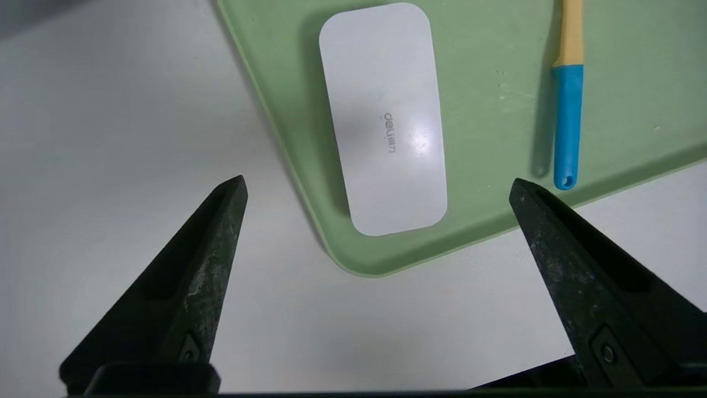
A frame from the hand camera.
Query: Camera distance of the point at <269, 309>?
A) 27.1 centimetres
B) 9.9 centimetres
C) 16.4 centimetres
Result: A)
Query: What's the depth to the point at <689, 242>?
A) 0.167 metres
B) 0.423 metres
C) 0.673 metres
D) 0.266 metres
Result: D)
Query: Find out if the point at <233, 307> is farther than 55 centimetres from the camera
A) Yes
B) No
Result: B)
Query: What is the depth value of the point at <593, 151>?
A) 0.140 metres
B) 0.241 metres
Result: B)
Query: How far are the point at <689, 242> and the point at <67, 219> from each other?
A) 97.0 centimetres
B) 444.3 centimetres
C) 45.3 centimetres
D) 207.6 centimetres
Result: C)
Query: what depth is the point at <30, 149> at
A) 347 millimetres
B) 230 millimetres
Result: B)
